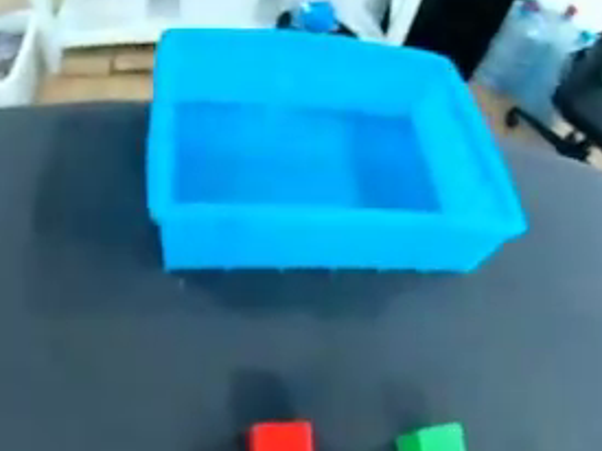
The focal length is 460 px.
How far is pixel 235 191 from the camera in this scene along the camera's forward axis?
12.74 inches

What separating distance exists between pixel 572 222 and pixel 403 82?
21.7 centimetres

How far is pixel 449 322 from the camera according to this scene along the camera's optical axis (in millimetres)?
309

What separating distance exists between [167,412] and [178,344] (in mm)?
41

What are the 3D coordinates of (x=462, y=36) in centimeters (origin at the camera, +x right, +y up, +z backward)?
(62.3, 73.3, -157.7)

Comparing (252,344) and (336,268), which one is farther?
(336,268)

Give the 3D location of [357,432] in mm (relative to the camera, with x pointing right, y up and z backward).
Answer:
(37, -120, -252)

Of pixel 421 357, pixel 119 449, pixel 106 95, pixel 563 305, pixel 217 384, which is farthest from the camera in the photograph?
pixel 106 95

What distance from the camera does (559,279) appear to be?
36.3 centimetres

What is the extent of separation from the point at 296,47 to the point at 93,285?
0.741 ft

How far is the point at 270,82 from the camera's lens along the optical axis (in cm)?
35.8

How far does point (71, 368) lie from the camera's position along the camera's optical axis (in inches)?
9.12

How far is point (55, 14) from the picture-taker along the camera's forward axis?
4.046ft

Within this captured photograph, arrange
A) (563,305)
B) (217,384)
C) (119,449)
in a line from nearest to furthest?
(119,449)
(217,384)
(563,305)

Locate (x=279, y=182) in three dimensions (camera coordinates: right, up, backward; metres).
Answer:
(-0.015, 0.031, -0.336)

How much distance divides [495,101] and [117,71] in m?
1.465

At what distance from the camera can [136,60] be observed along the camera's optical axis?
1395 mm

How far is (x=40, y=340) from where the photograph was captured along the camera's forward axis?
23.6 centimetres

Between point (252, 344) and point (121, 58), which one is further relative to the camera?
point (121, 58)

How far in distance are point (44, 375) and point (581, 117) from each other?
57.43 inches

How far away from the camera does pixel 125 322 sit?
255mm

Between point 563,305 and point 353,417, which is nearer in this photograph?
point 353,417

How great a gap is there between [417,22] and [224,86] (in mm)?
1435
